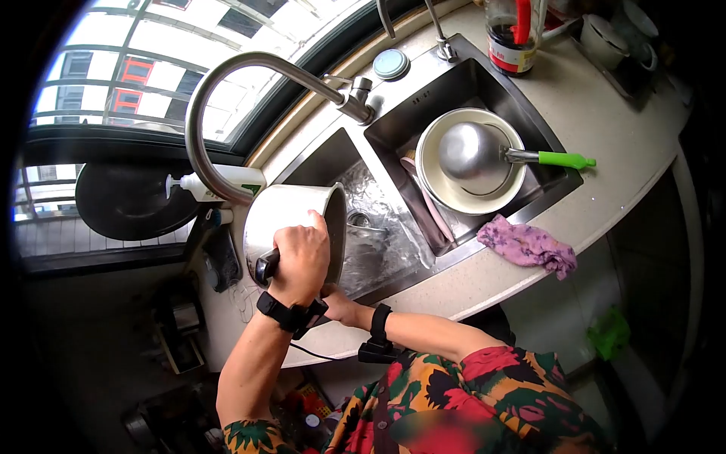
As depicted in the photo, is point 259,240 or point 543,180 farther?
point 543,180

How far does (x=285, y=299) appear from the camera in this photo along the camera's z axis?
24.4 centimetres

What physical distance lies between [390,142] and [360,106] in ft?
0.69

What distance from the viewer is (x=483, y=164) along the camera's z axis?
349mm

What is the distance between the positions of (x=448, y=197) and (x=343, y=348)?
0.44 m

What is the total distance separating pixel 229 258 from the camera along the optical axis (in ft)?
2.28

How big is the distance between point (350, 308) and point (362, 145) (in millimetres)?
331

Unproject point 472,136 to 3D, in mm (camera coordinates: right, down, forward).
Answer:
(174, -153, 350)

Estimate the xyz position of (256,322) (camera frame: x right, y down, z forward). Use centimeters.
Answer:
(-13.2, 11.1, 22.8)

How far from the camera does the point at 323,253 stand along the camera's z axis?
30.0cm

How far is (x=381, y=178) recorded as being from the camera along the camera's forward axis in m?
0.47

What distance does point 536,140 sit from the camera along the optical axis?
1.222 feet

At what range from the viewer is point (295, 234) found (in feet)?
0.94

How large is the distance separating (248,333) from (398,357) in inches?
9.10

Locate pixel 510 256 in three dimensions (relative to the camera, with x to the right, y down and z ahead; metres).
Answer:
(0.241, 0.052, 0.346)

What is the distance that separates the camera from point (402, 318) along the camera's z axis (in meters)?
0.33

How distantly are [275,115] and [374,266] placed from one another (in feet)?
1.67

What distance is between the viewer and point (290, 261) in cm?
26.6

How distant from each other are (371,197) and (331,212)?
0.467 feet
